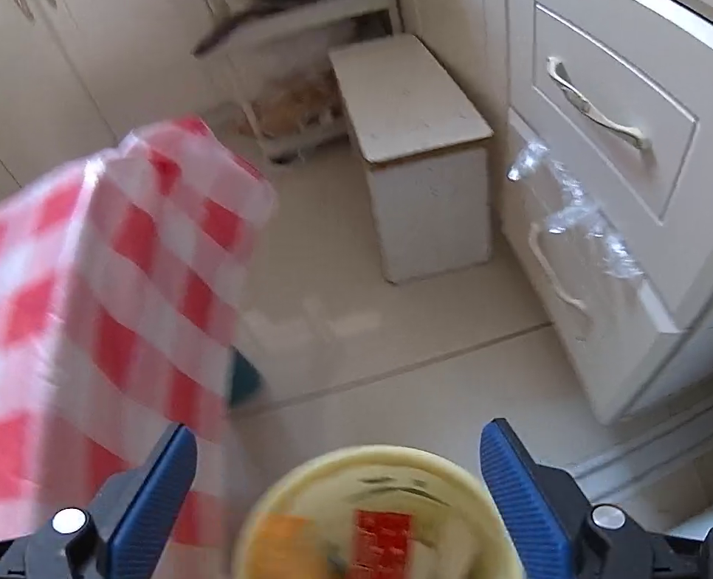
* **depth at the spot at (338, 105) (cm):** 92.1
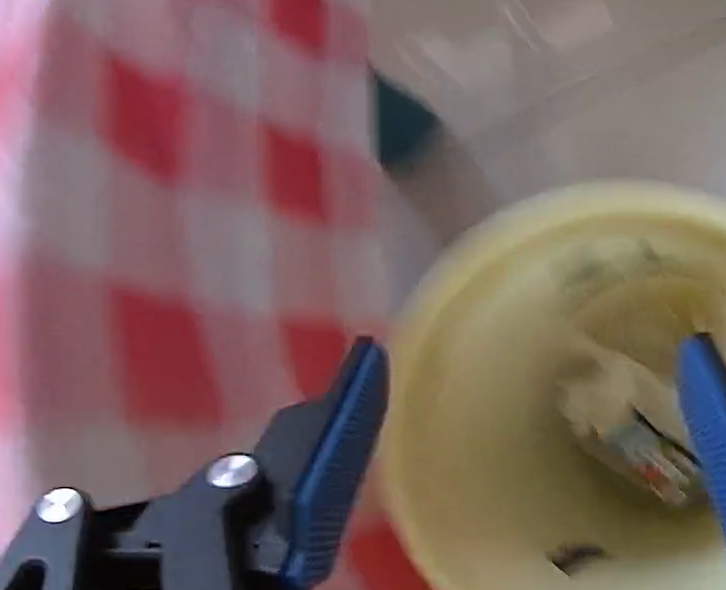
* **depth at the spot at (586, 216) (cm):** 24.4
